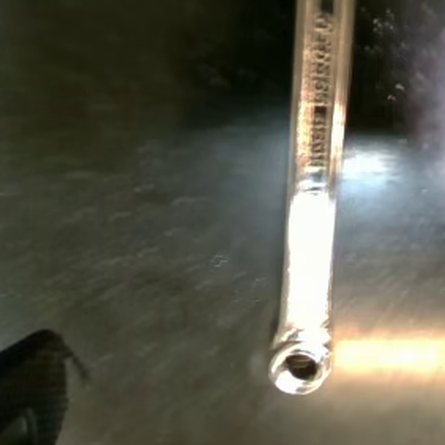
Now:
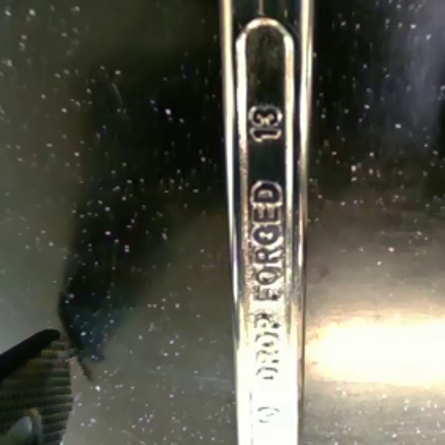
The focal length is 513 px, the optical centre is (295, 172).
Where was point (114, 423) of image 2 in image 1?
[199, 228]
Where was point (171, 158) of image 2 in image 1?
[266, 17]
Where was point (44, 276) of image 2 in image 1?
[170, 103]
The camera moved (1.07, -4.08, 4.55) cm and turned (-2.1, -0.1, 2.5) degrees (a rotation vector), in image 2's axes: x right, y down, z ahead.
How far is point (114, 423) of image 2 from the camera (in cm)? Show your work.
Match in image 1: (199, 228)
Lens distortion: small
Corrected for the turn = (199, 228) rotated by (2.1, 0.1, -2.5) degrees = (202, 213)
Parallax in y = 213 - 423 = -210 px
Pixels from centre = 213 - 172 = 41 px
Depth = (focal length * move down - pixels from centre * move ahead) / parallax = (513 * (-4.08) - 41 * 4.55) / (-210) = (-2093.04 - 186.55) / (-210) = -2279.59 / (-210) = 10.9 cm
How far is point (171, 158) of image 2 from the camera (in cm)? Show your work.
Match in image 1: (266, 17)
Lens distortion: small
Corrected for the turn = (266, 17) rotated by (2.1, 0.1, -2.5) degrees = (259, -2)
Parallax in y = -2 - 158 = -160 px
Pixels from centre = -2 - 172 = -174 px
Depth = (focal length * move down - pixels from centre * move ahead) / parallax = (513 * (-4.08) - (-174) * 4.55) / (-160) = (-2093.04 - (-791.7)) / (-160) = -1301.34 / (-160) = 8.1 cm
